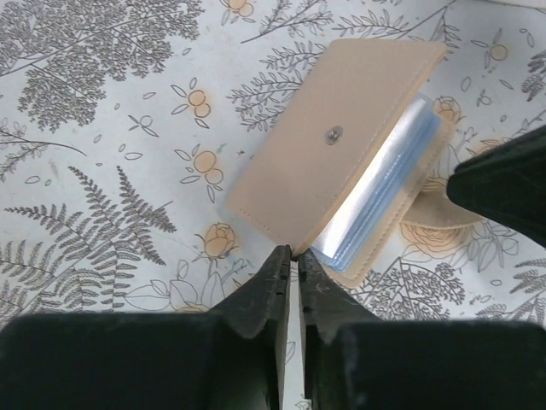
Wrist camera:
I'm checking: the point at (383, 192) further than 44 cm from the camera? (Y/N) N.
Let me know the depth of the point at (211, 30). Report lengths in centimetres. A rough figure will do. 21 cm.
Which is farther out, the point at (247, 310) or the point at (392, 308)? The point at (392, 308).
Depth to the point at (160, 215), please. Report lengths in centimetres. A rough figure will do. 21 cm.
